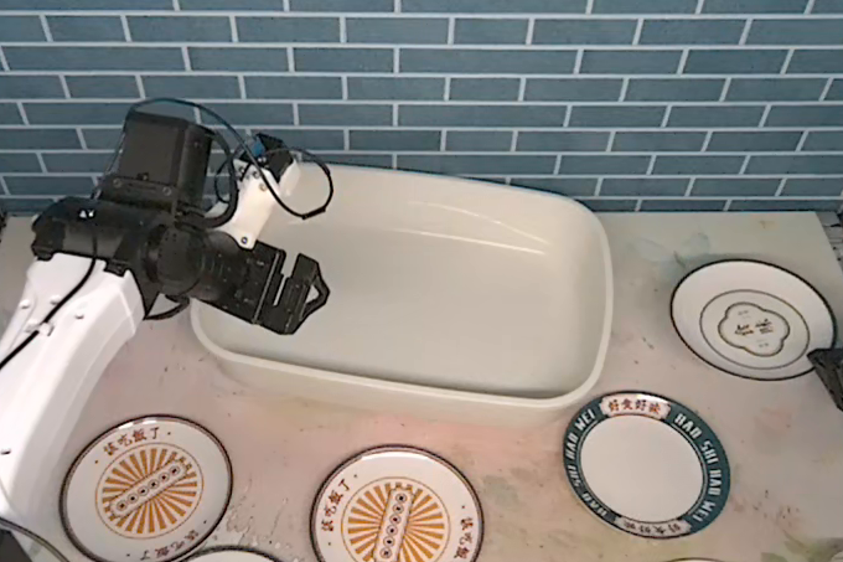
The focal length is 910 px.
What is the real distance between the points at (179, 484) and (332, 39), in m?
0.532
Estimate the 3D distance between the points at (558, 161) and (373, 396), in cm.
44.7
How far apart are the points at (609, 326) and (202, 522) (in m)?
0.484
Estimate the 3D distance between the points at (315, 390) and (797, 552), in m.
0.527
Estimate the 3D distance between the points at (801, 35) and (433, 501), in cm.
68.2
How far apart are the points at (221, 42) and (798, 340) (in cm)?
74.2
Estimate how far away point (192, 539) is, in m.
0.930
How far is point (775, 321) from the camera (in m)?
1.046
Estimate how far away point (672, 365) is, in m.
1.088
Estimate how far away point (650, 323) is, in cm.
114.5
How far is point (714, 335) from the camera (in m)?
1.036
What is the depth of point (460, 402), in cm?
94.9
